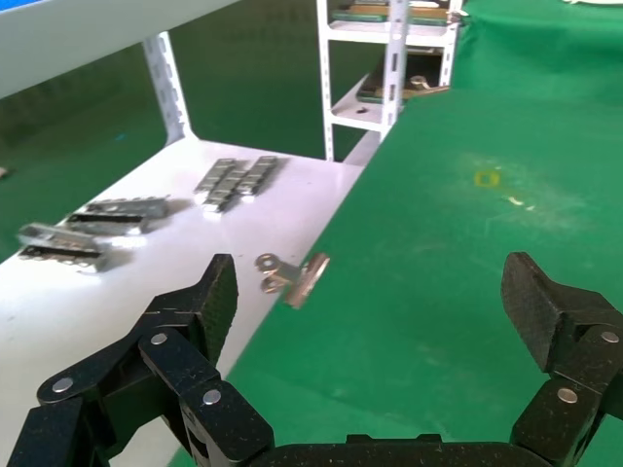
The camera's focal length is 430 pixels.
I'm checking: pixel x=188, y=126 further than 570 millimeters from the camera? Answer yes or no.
Yes
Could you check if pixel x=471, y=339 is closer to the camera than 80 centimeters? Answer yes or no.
Yes
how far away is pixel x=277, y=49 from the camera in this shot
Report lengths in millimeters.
~3097 millimeters
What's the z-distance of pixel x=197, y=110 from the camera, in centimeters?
~258.1 centimeters
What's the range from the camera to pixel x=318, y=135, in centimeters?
~223.9 centimeters
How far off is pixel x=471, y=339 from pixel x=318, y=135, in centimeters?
~196.5 centimeters
